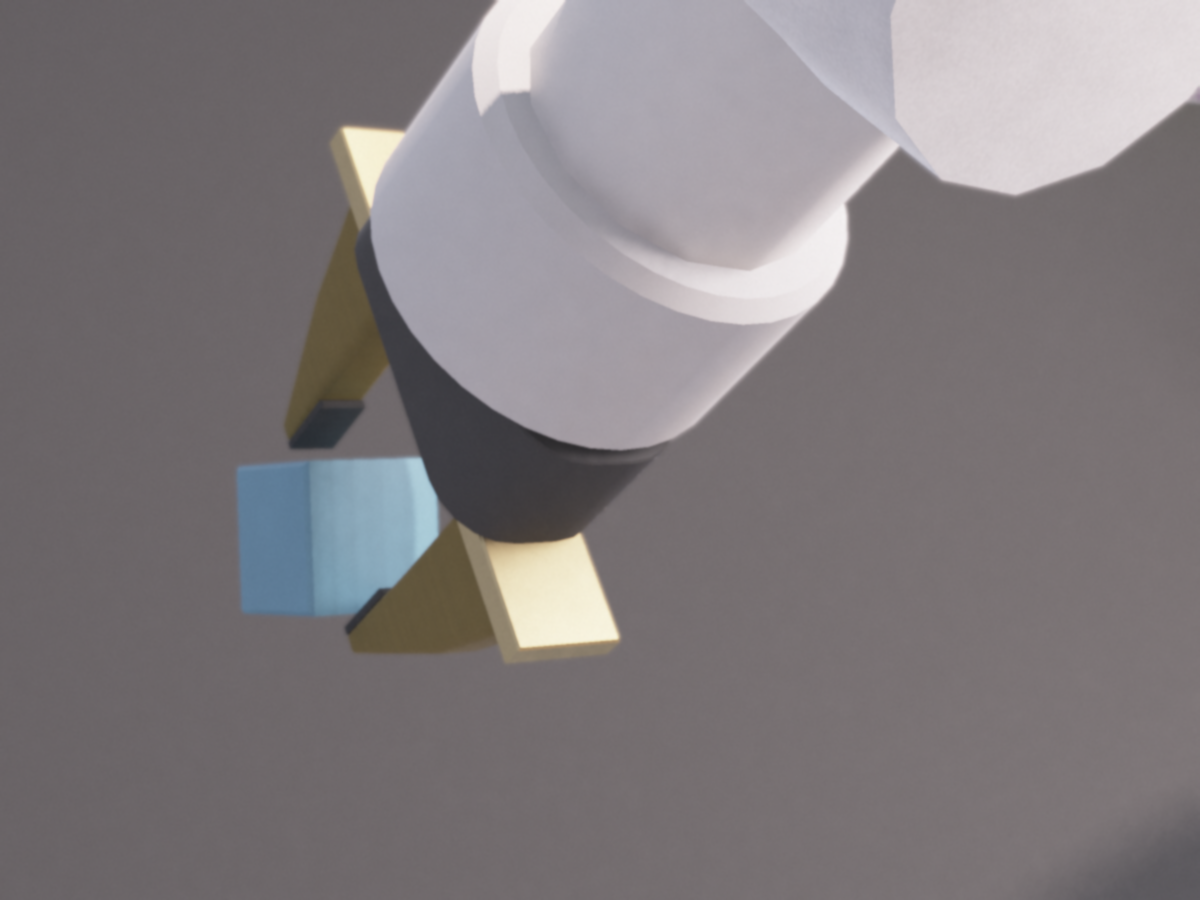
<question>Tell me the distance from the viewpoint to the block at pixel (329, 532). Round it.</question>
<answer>Approx. 17 inches</answer>
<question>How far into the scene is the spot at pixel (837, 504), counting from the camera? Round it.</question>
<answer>Approx. 30 inches</answer>
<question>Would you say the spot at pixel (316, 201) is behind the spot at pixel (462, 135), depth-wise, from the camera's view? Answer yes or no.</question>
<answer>Yes</answer>
